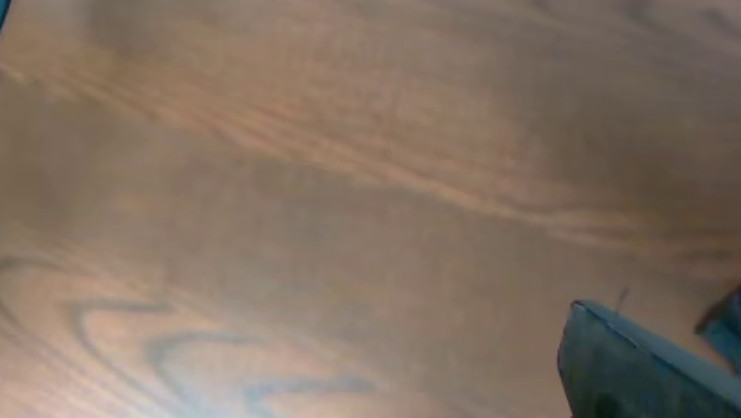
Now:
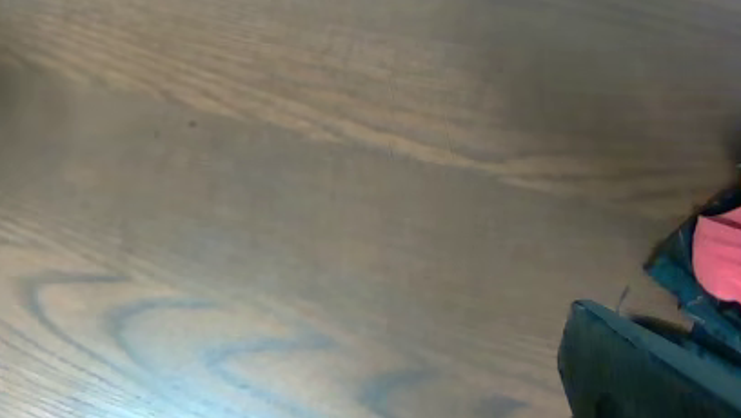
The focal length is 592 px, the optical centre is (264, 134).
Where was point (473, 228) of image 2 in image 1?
[516, 279]
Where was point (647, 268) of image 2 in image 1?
[698, 331]
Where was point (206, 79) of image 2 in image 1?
[254, 118]
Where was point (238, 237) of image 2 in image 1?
[280, 275]
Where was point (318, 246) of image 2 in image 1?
[359, 288]
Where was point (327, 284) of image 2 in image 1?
[367, 327]
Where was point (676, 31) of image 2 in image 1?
[731, 90]
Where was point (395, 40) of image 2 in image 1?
[441, 88]
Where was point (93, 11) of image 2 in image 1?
[149, 48]
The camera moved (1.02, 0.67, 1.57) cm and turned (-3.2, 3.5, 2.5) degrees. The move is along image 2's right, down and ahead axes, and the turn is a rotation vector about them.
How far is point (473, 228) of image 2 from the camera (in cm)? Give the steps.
In image 1: (516, 279)
Lens distortion: small
With the camera's turn undone = (516, 279) rotated by (3.2, -3.5, -2.5) degrees = (477, 231)
Shift in x = 477 − 473 = 4 px, too small to triangulate
Depth by eye ≈ 52.9 cm
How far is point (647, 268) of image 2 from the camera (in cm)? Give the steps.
In image 1: (698, 331)
Lens distortion: small
With the camera's turn undone = (698, 331) rotated by (3.2, -3.5, -2.5) degrees = (646, 271)
Shift in y = 271 − 268 = 3 px, too small to triangulate
Depth by eye ≈ 49.5 cm
